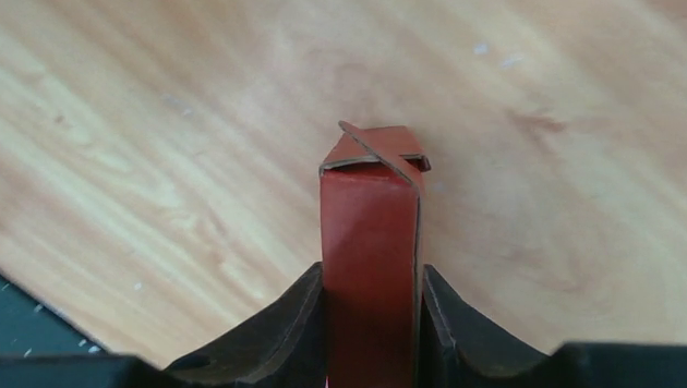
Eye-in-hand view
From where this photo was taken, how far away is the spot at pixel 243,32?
~18.6 centimetres

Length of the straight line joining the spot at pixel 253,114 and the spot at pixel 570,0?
~12.6 centimetres

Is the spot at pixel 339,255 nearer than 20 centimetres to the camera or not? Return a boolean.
true

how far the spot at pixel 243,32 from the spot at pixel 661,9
~15.3 centimetres

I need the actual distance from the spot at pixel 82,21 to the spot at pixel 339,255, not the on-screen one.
~15.5 centimetres

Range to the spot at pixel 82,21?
~19.4 centimetres

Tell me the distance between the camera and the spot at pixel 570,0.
~16.6 centimetres

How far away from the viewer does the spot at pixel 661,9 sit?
~16.2 centimetres

